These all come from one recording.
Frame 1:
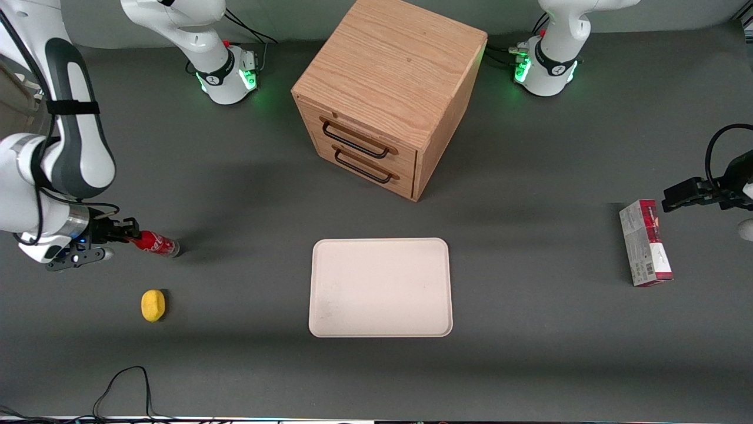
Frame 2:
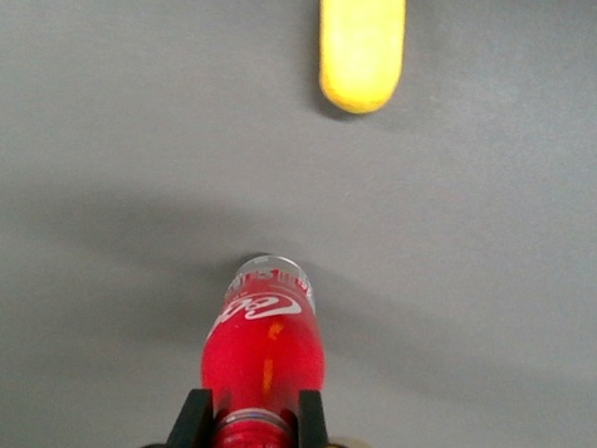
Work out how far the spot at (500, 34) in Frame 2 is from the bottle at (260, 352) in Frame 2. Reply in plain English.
Just about 240 millimeters.

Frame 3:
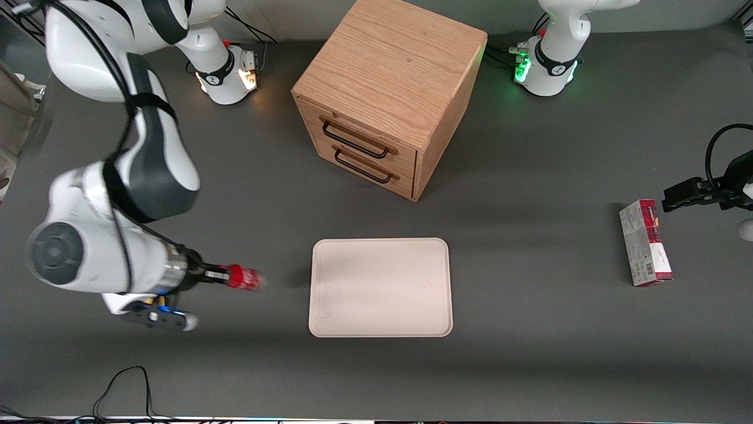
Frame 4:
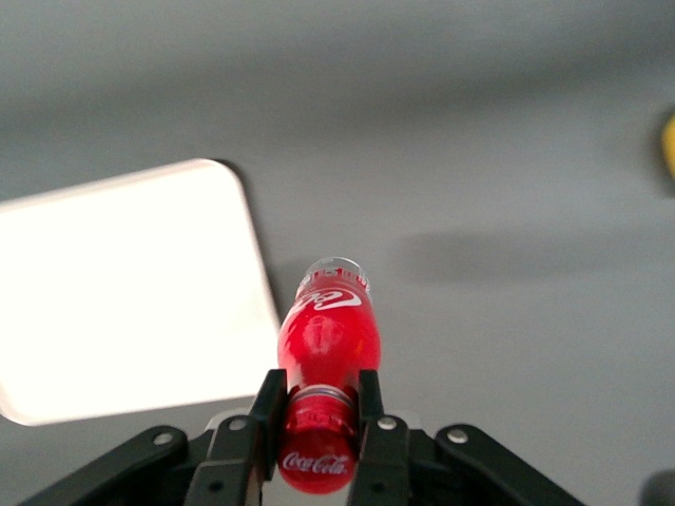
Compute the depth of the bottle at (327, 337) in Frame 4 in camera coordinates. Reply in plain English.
Maybe 160 millimeters.

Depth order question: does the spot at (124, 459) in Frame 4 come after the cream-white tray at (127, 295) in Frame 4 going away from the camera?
Nope

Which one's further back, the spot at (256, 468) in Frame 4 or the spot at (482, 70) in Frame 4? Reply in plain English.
the spot at (482, 70) in Frame 4

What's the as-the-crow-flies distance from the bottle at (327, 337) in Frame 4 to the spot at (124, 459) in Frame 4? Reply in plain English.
Roughly 81 millimeters.

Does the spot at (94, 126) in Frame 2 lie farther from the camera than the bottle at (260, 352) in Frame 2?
Yep

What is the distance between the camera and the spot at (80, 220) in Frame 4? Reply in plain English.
428 millimeters or so.

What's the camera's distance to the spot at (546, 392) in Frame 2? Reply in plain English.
Maybe 332 millimeters.

